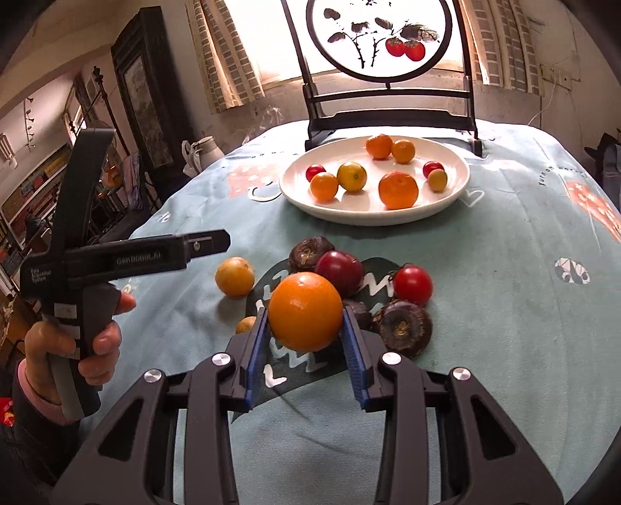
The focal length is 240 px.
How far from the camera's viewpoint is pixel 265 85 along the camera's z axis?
1.01 metres

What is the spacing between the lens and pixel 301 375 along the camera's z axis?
15.1cm

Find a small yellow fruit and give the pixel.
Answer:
[245, 324]

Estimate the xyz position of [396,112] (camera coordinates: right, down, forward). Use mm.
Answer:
(184, -291, 408)

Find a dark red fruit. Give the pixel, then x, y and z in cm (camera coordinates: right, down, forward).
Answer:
[339,270], at (2.4, 1.3, 17.5)

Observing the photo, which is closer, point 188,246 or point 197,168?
point 188,246

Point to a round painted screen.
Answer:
(382, 37)

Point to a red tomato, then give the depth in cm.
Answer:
[412,284], 15.7 cm

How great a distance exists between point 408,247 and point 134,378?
300 millimetres

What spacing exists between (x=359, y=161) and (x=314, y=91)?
9.18 inches

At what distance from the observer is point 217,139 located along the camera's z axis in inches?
54.43

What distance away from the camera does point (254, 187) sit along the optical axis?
381mm

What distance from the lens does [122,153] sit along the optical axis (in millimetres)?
1551

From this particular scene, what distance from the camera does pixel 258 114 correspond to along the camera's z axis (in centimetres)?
116.2

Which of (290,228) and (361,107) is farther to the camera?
(361,107)

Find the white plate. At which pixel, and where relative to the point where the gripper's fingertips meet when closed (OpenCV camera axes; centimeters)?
[372, 216], offset (5.7, -7.0, 7.6)

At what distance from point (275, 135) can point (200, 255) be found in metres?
0.58

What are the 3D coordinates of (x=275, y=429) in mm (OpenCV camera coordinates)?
(-21, 115, 124)

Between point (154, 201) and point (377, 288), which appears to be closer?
point (377, 288)

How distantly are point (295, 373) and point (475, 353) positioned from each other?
0.13 m

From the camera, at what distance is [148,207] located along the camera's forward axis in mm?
1639

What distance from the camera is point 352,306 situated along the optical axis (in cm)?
15.9
